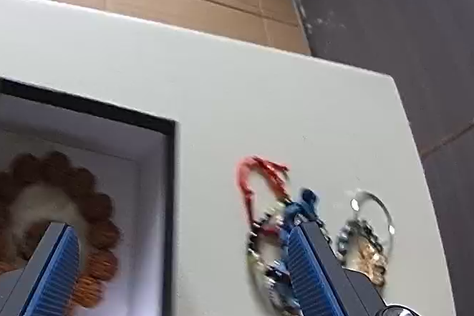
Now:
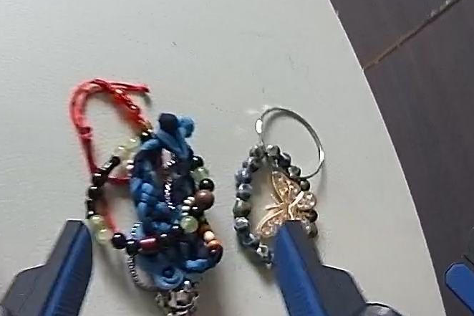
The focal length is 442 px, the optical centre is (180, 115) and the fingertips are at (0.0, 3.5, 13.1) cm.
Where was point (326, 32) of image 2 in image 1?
[401, 138]
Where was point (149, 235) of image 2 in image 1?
[289, 270]
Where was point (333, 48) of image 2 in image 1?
[405, 152]
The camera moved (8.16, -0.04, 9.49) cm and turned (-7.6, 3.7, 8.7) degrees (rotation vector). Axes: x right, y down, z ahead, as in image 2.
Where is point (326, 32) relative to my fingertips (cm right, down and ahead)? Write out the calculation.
In image 1: (401, 138)
Lens distortion: too large to triangulate
Depth by eye ≈ 33.2 cm
Right of the camera ≈ 11.5 cm
Down from the camera ≈ -6.5 cm
Offset = (right, down, depth) - fingertips = (11.5, -6.5, 33.2) - (0.0, 3.5, 13.1) = (11.5, -10.0, 20.1) cm
Would the fingertips close on that exact spot? no
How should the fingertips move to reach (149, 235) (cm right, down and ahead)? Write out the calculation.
In image 1: (289, 270)
Lens distortion: too large to triangulate
Depth by eye ≈ 20.0 cm
Right of the camera ≈ -1.4 cm
Down from the camera ≈ 5.6 cm
Offset = (right, down, depth) - fingertips = (-1.4, 5.6, 20.0) - (0.0, 3.5, 13.1) = (-1.4, 2.1, 6.9) cm
Would the fingertips close on that exact spot? no
